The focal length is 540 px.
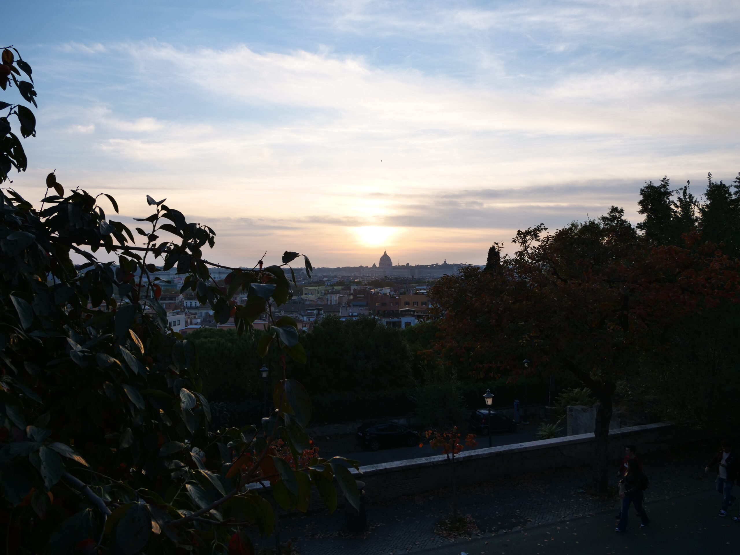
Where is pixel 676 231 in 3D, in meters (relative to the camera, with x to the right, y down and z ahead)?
(10.67, -1.60, 18.84)

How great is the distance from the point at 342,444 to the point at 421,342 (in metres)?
12.8

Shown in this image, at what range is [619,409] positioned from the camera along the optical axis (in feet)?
57.2

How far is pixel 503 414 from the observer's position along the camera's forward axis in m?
29.7

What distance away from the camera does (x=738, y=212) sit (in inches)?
771

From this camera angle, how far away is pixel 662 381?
1402cm

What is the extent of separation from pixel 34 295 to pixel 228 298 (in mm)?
1193

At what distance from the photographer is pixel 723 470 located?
9.87 m

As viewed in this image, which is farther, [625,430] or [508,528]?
[625,430]

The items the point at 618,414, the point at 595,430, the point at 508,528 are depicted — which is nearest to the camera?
the point at 508,528

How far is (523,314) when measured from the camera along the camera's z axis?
35.9 ft

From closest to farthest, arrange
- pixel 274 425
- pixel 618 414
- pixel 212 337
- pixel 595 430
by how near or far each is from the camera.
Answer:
pixel 274 425 → pixel 595 430 → pixel 618 414 → pixel 212 337

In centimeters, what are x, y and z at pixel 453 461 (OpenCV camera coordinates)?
(162, 356, 1047)

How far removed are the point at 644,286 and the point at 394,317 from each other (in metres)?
66.7

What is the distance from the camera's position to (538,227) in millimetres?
12383

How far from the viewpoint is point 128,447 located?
272cm

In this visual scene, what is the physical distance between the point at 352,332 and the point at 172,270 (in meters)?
27.1

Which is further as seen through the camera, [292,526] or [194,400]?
[292,526]

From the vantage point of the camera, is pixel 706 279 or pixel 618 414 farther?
pixel 618 414

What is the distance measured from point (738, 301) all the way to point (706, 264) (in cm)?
109

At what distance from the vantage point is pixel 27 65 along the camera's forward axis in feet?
10.2

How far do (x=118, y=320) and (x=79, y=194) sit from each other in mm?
1133

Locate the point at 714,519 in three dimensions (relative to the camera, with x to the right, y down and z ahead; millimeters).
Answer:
(6288, 4413, 9883)
